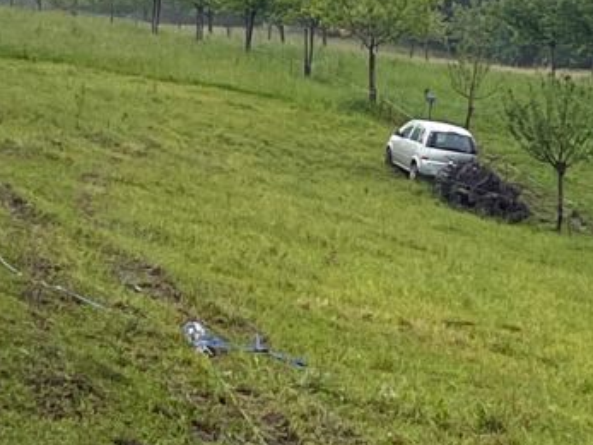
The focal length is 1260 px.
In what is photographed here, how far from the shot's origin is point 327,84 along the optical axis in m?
48.2

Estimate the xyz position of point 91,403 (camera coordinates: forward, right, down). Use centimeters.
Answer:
(820, -135, 118)

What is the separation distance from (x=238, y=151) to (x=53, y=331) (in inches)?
875

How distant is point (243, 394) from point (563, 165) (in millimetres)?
23092

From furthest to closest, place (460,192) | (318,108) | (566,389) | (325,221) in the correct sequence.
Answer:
1. (318,108)
2. (460,192)
3. (325,221)
4. (566,389)

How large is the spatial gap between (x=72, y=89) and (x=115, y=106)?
2.25 meters

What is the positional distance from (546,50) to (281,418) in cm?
6817

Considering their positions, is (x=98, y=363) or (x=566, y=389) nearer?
(x=98, y=363)

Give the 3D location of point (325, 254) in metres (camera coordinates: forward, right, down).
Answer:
(19.71, 0.45, 0.49)

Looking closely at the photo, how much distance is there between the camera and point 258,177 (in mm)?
28531

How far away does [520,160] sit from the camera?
1554 inches

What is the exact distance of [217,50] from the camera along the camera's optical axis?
53.7 meters

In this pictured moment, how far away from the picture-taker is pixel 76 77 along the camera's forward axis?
39.5m

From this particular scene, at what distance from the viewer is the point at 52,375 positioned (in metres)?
8.52

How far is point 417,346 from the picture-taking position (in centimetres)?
1391

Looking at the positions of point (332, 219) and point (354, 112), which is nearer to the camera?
point (332, 219)

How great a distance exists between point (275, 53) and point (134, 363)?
47.0 metres

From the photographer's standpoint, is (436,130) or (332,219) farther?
(436,130)

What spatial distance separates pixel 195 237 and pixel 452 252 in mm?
6220

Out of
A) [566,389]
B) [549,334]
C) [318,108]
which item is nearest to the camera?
[566,389]

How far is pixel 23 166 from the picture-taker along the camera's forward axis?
2190 centimetres

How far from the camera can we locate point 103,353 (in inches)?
385

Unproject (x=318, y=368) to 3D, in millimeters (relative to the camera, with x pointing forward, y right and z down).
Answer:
(11712, 202, 1356)
